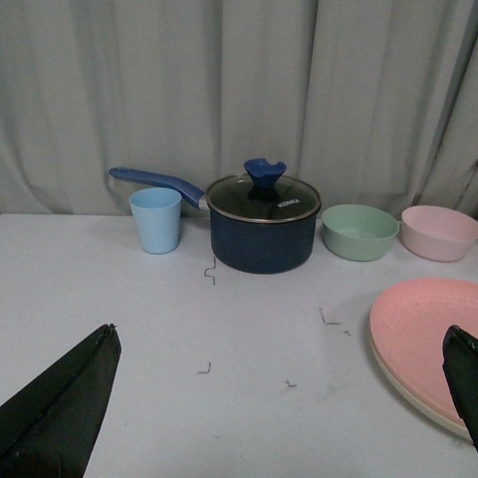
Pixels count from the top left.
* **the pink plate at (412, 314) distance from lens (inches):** 19.0
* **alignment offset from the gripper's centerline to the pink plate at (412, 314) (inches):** right by 8.1; down by 9.7
